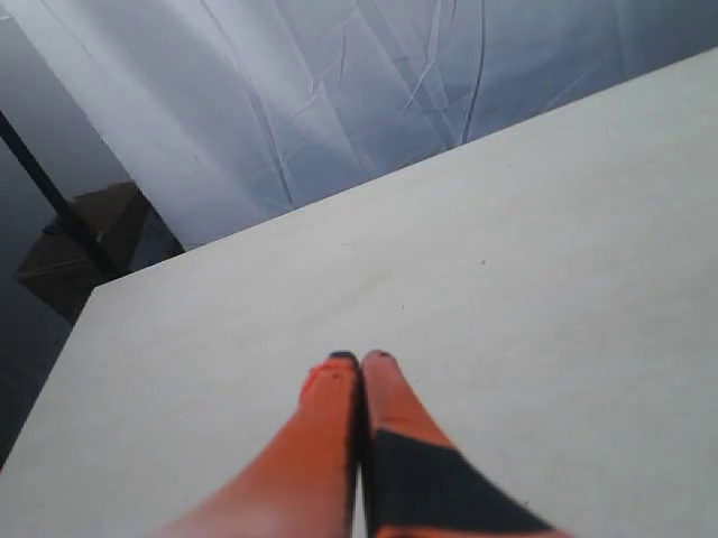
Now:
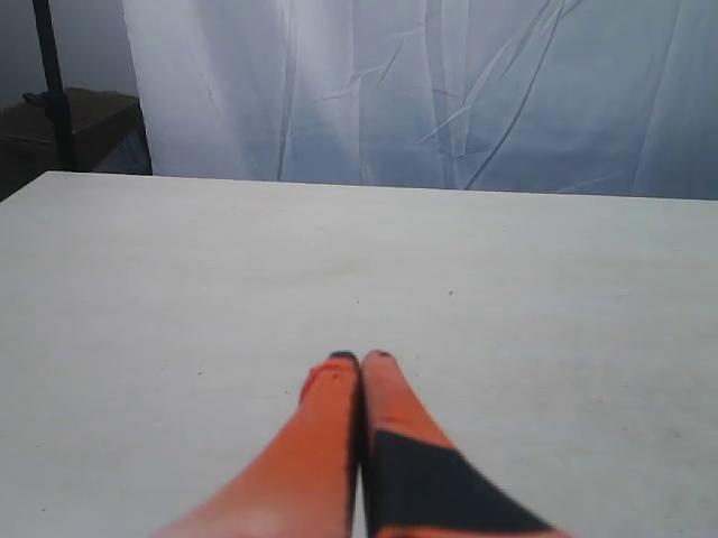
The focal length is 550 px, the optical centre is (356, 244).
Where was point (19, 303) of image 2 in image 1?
[119, 425]
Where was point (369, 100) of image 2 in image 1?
[339, 97]
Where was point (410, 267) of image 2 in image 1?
[435, 252]
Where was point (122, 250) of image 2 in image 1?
[183, 339]
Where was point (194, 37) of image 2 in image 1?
[160, 114]
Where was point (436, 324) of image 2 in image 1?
[477, 301]
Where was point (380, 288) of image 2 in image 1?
[415, 285]
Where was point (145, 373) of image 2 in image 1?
[244, 451]
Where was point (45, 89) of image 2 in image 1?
[55, 214]
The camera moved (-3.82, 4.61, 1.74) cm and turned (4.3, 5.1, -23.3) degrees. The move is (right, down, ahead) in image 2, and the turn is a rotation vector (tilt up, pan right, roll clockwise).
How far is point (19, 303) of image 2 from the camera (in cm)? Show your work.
Match in image 1: (119, 425)
Lens distortion: small
Without the rotation = (119, 425) rotated by (-4.3, -5.1, 23.3) degrees = (-12, 353)
Disparity in y = 353 - 303 = 50 px
Pixels from centre = 353 - 244 = 109 px
Depth = (focal length * move down - pixels from centre * move ahead) / disparity = (550 * 4.61 - 109 * 1.74) / 50 = (2535.5 - 189.66) / 50 = 2345.84 / 50 = 46.9 cm
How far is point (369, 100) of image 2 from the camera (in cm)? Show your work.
Match in image 1: (339, 97)
Lens distortion: small
Without the rotation = (339, 97) rotated by (-4.3, -5.1, 23.3) degrees = (342, 135)
Disparity in y = 135 - 100 = 35 px
Pixels from centre = 135 - 244 = -109 px
Depth = (focal length * move down - pixels from centre * move ahead) / disparity = (550 * 4.61 - (-109) * 1.74) / 35 = (2535.5 - (-189.66)) / 35 = 2725.16 / 35 = 77.9 cm
